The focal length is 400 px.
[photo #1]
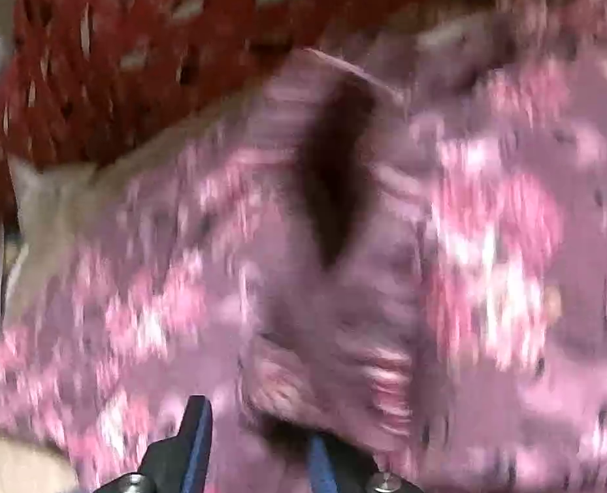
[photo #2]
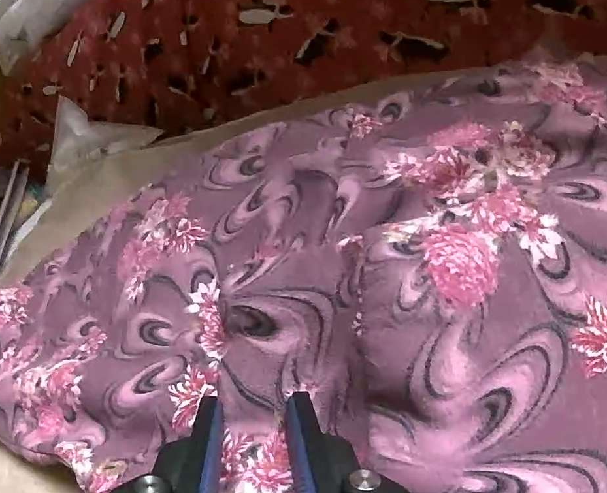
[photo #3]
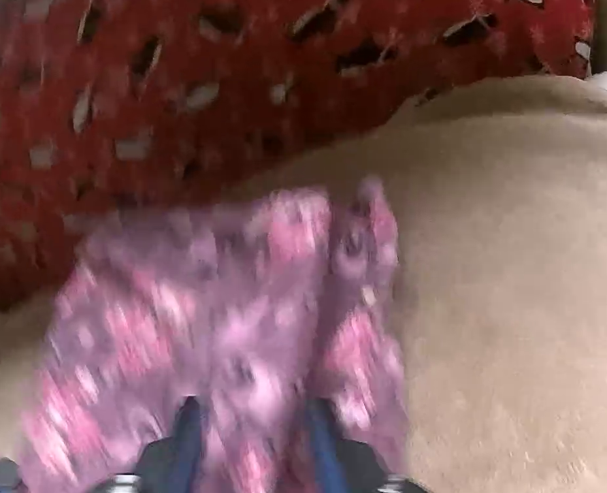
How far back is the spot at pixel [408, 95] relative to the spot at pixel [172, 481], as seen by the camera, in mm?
232 mm.
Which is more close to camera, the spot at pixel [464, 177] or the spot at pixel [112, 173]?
The spot at pixel [464, 177].
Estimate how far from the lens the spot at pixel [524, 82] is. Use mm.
214 mm.
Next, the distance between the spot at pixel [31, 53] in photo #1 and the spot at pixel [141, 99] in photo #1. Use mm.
139 mm.
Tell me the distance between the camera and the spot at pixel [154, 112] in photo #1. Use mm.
403 mm.
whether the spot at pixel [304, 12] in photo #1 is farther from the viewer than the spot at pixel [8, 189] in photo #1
No.
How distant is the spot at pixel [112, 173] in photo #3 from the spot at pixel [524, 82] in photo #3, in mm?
366 mm.
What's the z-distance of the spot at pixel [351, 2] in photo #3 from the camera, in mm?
252 mm.
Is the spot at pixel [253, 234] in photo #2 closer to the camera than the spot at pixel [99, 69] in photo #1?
Yes.
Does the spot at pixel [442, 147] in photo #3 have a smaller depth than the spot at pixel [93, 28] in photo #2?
Yes.
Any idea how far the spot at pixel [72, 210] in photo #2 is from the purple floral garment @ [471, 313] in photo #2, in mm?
394 mm.
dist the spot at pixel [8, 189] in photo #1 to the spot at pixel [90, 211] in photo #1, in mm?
287 mm.
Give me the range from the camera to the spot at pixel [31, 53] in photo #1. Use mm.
324 mm.
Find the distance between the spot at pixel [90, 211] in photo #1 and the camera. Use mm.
383 mm.
